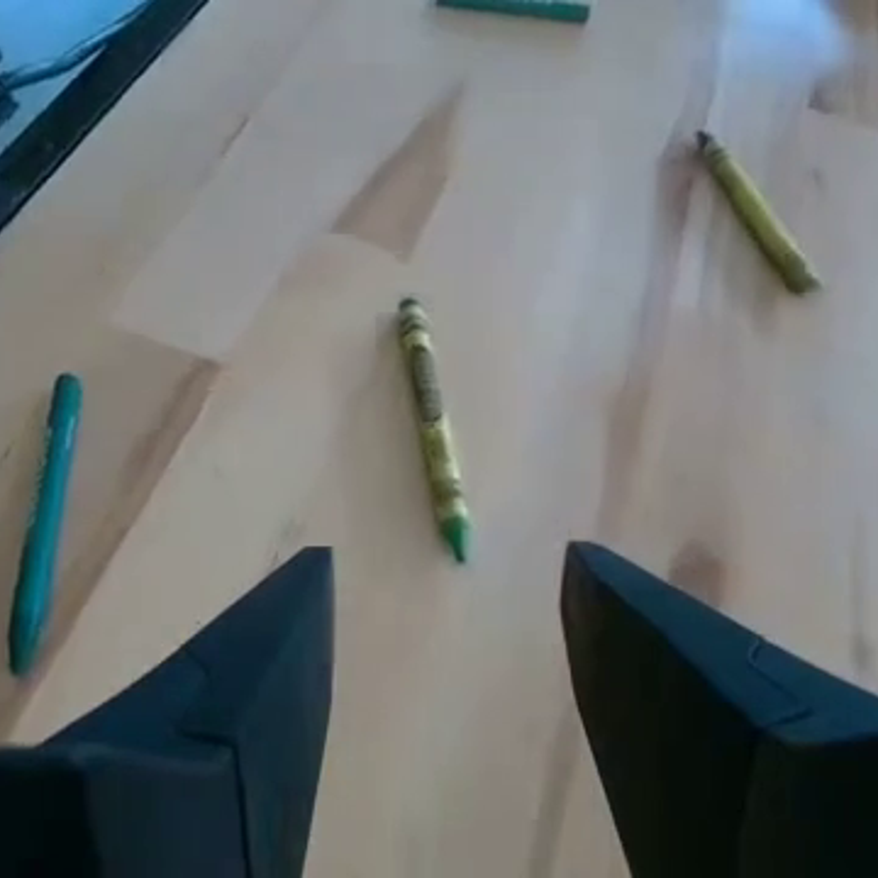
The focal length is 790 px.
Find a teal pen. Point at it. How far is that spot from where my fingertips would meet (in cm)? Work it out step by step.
Where the fingertips would meet: pixel (445, 578), depth ~ 10.9 cm
Teal pen: pixel (40, 510), depth ~ 21.1 cm
Ahead = object depth - fingertip depth = 21.1 - 10.9 = 10.2 cm
Right of the fingertips ~ -9.8 cm
Down from the fingertips ~ 0.0 cm
Total distance = sqrt(ahead**2 + right**2 + down**2) = sqrt(10.2**2 + (-9.8)**2 + 0.0**2) = 14.1 cm
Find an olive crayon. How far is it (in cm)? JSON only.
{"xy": [432, 425], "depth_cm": 23.7}
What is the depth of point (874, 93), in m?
0.365
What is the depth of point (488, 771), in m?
0.192
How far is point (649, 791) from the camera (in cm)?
7.7
